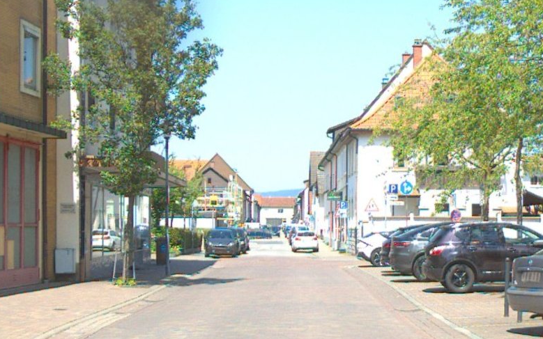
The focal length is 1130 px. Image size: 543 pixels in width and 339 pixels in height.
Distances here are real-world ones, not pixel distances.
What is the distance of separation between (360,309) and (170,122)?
31.3 feet

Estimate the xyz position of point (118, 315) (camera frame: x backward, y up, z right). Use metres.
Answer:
(-21.15, -2.61, -2.85)

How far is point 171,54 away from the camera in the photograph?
1169 inches

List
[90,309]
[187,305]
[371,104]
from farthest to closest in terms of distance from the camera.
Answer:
[371,104]
[187,305]
[90,309]

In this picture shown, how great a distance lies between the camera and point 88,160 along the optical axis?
30956 millimetres

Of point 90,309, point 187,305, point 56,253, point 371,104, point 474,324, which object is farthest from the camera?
point 371,104

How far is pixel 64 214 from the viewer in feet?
102

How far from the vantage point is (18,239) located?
90.9 ft

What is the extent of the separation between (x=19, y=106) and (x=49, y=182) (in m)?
2.77

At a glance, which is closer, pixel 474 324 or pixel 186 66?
pixel 474 324

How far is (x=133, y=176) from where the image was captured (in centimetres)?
2998

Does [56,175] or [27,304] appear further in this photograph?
[56,175]

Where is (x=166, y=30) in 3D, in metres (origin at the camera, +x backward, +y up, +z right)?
(-30.15, 3.49, -2.75)

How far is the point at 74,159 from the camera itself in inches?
1216

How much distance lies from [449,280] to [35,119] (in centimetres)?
1129

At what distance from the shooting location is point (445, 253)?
86.4 feet

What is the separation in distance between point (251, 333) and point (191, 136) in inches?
618

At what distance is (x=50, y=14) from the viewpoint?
100.0 feet

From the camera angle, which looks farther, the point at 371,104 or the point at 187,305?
the point at 371,104

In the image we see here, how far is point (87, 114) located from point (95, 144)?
8.76 feet

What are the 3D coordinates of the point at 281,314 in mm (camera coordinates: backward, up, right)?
(-19987, -2470, 184)

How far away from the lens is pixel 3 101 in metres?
26.9

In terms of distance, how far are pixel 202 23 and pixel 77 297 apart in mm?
7862
